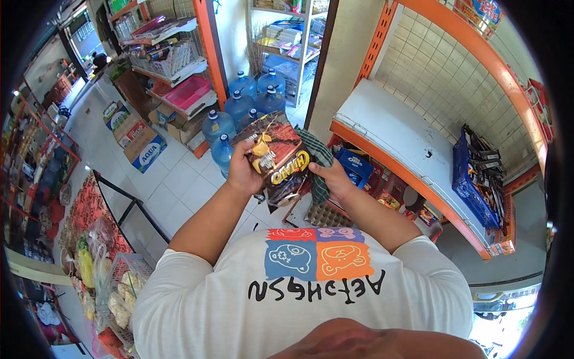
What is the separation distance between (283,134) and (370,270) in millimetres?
275

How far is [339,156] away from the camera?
32.17 inches

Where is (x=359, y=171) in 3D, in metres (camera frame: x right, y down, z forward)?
(0.359, -0.056, 0.765)

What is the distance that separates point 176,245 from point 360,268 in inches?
12.92

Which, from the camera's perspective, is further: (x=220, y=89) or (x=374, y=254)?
(x=220, y=89)

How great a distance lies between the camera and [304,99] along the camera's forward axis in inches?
76.36

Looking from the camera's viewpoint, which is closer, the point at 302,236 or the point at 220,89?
the point at 302,236

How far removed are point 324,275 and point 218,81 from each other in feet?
4.936

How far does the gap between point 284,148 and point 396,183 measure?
33.54 inches

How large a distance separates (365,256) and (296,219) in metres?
1.127

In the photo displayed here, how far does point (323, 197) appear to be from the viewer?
40.3 cm

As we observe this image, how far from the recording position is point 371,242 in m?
0.270

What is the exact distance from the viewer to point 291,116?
2024 mm

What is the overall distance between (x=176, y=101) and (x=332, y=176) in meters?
1.442

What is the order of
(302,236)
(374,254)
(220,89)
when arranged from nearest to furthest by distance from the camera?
(374,254)
(302,236)
(220,89)

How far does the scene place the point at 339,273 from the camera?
213mm

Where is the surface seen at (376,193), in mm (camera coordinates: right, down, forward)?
(485, 51, 822)

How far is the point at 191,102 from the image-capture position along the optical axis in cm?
128.6

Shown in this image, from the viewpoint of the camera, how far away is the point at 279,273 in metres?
0.219

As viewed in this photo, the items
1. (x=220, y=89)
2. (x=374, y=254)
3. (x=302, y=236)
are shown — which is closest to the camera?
(x=374, y=254)

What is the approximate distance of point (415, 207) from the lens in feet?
2.299

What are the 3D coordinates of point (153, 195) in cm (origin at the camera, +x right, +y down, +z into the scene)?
(-130.1, 12.2, 157.0)
